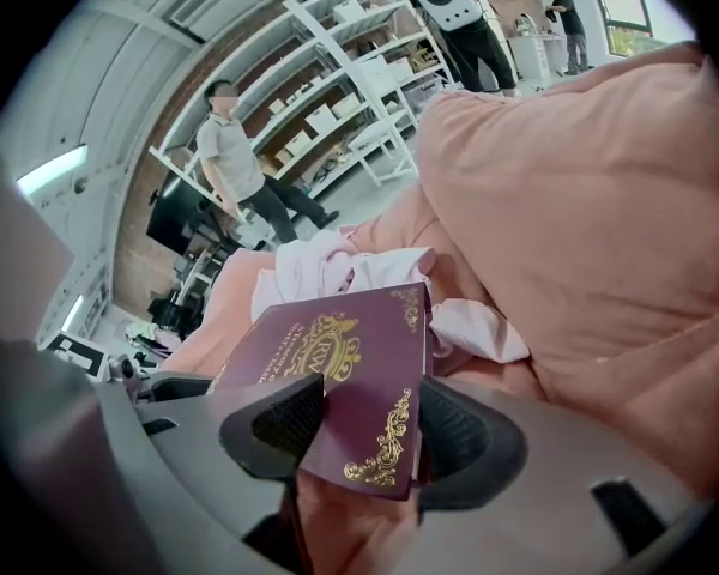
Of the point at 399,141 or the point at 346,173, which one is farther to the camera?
the point at 346,173

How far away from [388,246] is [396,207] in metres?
0.081

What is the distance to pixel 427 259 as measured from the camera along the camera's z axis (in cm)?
21.0

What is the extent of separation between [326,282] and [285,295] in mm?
70

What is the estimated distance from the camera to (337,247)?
0.323 metres

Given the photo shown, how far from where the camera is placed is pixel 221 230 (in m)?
1.696

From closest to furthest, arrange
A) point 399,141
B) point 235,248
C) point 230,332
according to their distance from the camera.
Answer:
point 230,332 < point 399,141 < point 235,248

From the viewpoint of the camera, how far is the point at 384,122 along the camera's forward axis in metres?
1.023

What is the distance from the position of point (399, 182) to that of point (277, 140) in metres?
1.752

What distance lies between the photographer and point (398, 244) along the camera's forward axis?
323 millimetres

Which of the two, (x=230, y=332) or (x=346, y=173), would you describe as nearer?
(x=230, y=332)

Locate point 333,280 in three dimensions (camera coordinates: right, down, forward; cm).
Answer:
(-4.1, -1.0, 28.5)

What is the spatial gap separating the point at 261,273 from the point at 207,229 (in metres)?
3.044

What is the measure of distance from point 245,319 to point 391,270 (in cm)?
26.9

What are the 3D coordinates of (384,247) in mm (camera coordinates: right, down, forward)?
(49, -80, 352)

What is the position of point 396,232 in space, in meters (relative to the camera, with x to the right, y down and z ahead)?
(0.068, -0.103, 0.326)

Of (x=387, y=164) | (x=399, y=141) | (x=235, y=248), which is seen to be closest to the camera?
(x=399, y=141)

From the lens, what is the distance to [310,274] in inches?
11.20

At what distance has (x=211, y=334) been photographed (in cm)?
26.2

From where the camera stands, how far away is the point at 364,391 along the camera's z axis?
94mm

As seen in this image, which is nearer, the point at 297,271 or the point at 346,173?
the point at 297,271

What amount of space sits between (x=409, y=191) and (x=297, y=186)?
208.0cm

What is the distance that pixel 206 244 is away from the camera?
2499 millimetres
